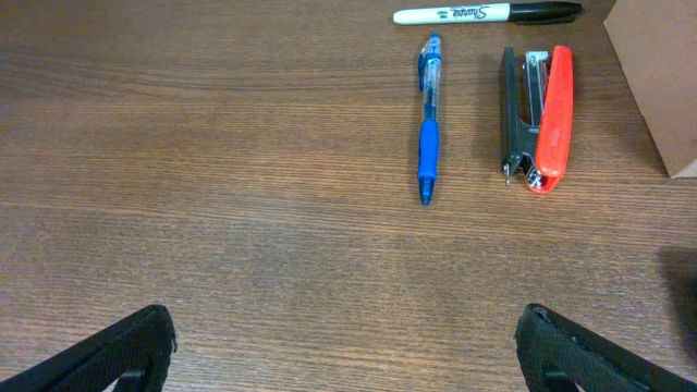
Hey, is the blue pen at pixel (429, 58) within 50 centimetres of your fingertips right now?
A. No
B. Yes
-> B. Yes
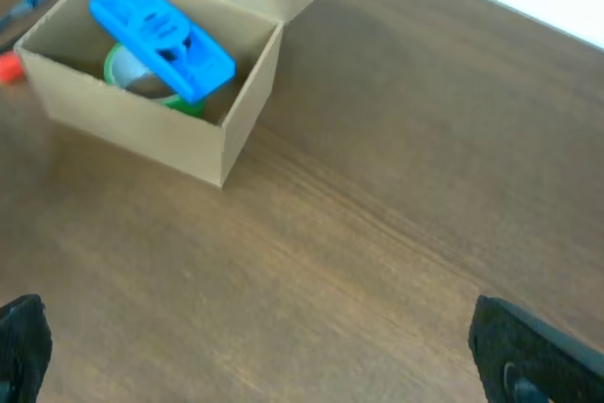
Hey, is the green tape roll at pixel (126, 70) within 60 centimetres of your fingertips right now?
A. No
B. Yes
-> B. Yes
